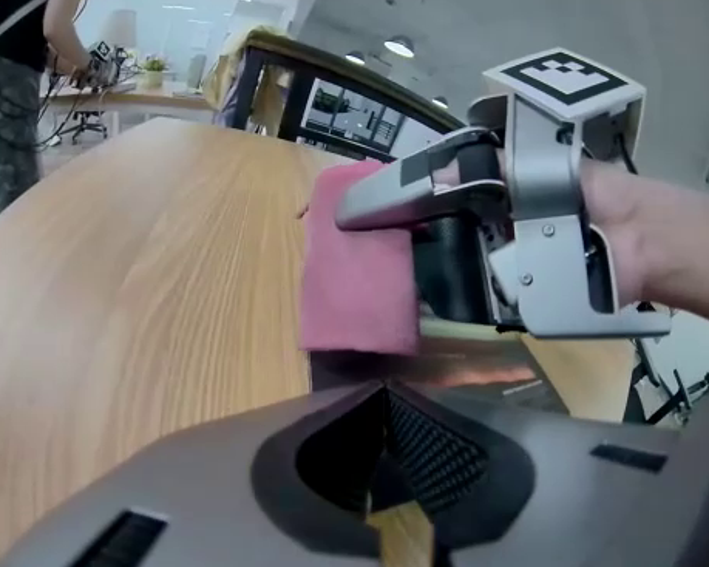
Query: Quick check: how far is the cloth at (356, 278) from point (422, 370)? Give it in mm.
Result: 82 millimeters
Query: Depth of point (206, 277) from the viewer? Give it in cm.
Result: 15.5 centimeters
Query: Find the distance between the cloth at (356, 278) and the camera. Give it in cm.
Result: 14.2 centimeters
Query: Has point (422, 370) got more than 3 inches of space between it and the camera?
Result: yes
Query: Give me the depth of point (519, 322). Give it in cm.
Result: 12.2 centimeters
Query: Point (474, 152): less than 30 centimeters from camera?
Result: yes
